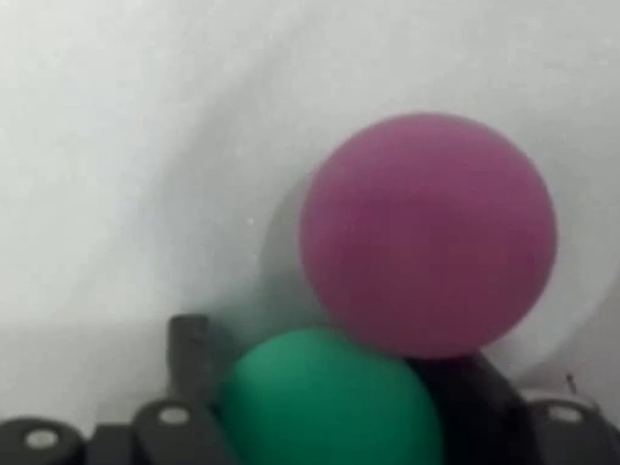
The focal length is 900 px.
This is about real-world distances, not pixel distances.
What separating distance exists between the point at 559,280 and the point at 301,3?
0.072 m

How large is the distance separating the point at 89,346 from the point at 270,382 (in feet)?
0.141

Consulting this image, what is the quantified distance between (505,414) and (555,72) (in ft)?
0.216

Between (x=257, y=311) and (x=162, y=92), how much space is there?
46mm

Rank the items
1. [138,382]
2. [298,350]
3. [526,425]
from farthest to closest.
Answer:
[138,382] → [298,350] → [526,425]

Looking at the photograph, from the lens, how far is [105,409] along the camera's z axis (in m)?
0.176

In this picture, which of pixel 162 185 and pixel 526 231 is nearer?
pixel 526 231

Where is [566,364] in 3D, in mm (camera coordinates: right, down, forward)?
(48, 26, 185)

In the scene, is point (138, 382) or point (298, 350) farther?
point (138, 382)

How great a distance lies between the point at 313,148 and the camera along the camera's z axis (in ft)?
0.555

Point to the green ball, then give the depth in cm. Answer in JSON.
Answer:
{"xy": [330, 461], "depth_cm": 14.5}

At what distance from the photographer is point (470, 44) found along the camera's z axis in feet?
0.551

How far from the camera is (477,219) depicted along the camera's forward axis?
0.142m

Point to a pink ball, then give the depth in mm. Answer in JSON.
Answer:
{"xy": [428, 235], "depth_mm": 140}

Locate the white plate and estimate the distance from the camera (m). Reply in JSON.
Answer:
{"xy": [88, 58], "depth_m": 0.159}

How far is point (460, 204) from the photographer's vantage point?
0.142 metres

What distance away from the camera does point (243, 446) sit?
0.146 metres

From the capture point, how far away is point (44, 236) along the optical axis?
6.53 inches

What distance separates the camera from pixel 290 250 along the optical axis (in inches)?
6.83

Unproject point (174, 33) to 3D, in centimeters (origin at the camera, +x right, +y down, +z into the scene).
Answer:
(-2.4, -3.6, 16.0)
